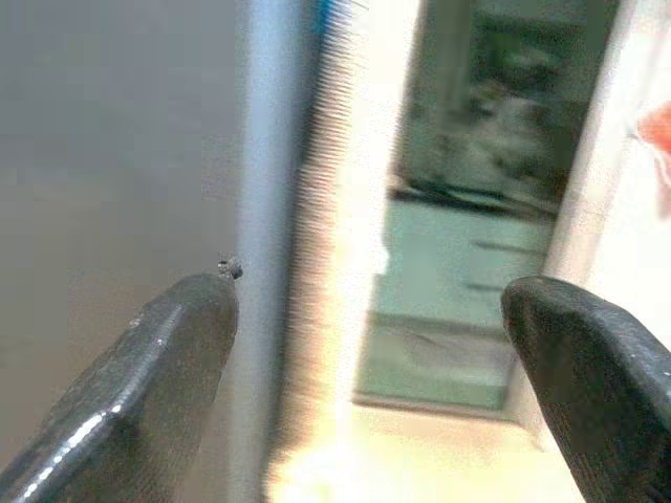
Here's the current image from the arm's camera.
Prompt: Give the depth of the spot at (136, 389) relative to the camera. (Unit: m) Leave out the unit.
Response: 0.059

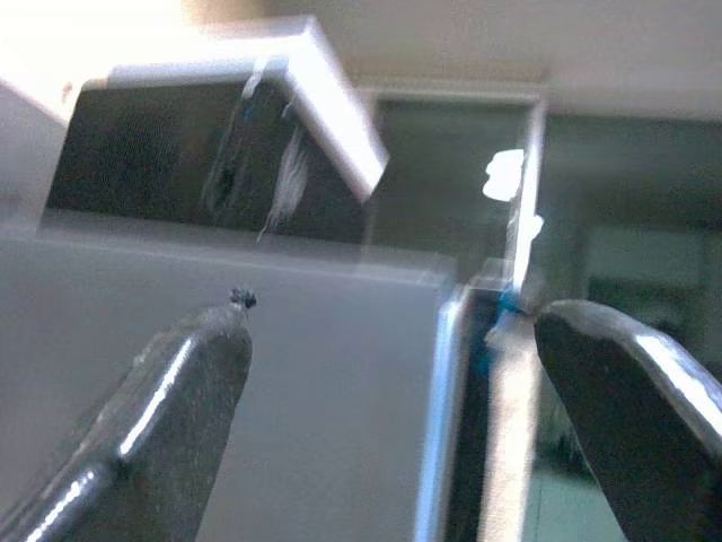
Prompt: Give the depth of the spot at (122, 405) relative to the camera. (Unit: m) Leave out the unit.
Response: 0.062

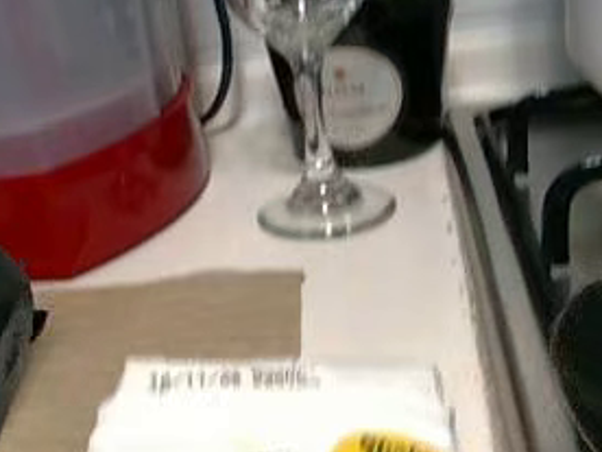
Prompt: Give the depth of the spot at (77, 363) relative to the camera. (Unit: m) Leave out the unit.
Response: 0.308

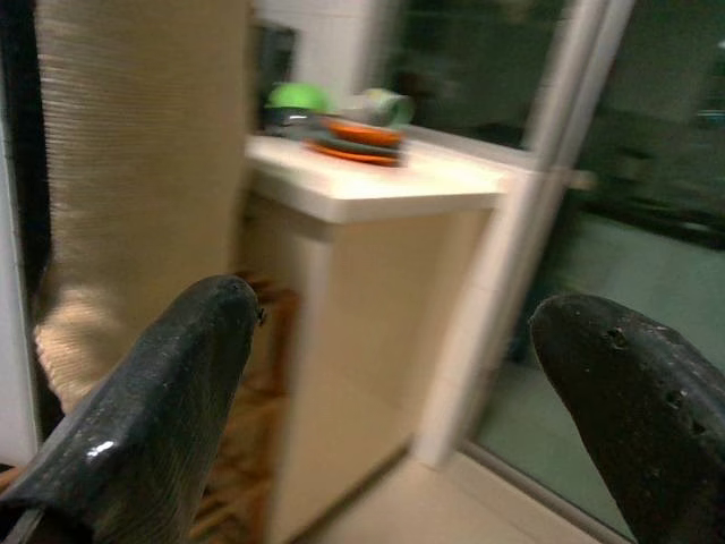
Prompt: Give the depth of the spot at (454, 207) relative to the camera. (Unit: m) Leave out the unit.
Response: 0.855

